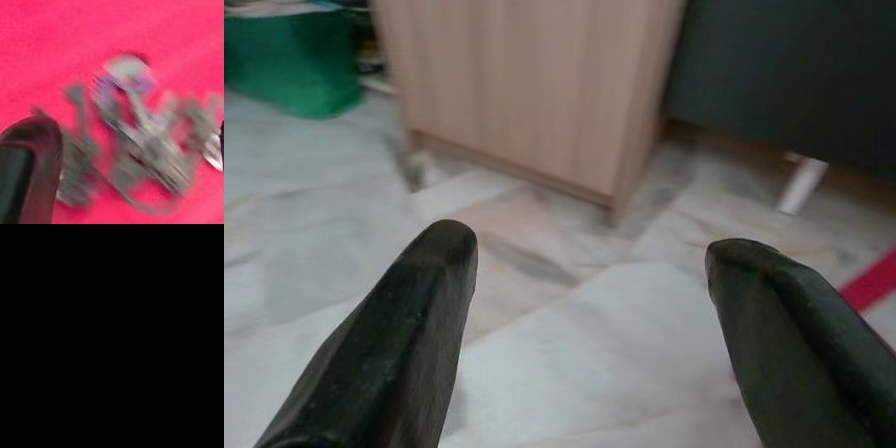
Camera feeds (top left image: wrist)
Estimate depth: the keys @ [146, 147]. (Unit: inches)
9.2 in
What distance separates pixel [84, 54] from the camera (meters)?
0.294 m
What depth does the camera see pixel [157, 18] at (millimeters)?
320 mm
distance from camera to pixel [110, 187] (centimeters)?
22.4 cm
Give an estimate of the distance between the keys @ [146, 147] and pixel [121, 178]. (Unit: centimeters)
2.4 cm
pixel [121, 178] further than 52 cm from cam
no
